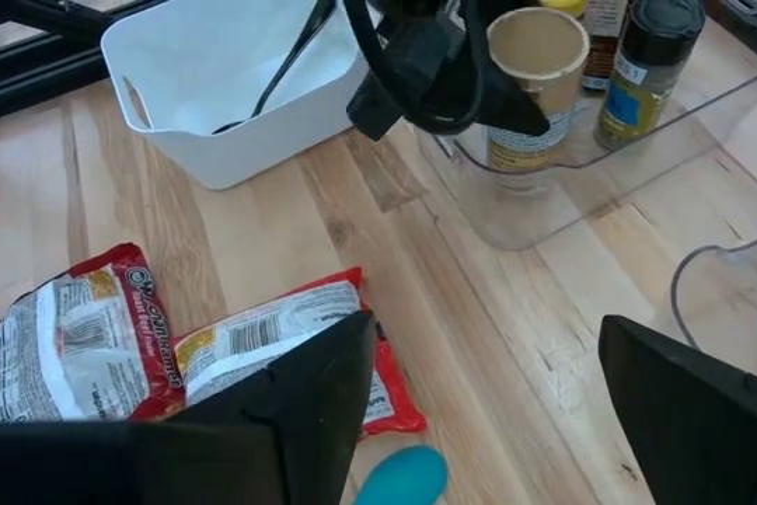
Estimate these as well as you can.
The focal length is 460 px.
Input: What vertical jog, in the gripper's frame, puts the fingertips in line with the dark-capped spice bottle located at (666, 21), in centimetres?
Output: 9.1cm up
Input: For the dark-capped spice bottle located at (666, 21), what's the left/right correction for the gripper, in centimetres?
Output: 12.1cm to the right
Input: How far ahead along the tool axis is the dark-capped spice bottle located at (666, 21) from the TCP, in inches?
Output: 8.1in
